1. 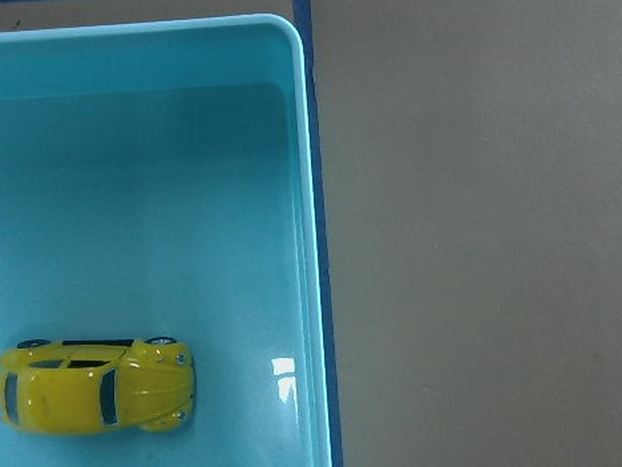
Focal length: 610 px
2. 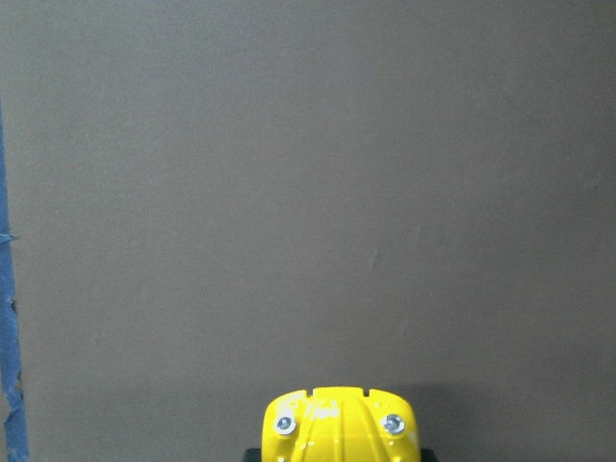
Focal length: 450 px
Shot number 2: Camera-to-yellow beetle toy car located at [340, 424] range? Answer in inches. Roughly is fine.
5
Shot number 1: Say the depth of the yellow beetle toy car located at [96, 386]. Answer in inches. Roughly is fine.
13
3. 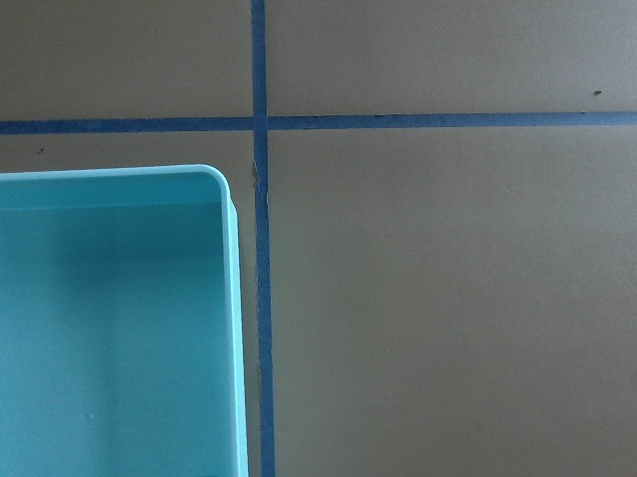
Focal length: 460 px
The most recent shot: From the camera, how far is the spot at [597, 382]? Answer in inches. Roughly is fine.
14
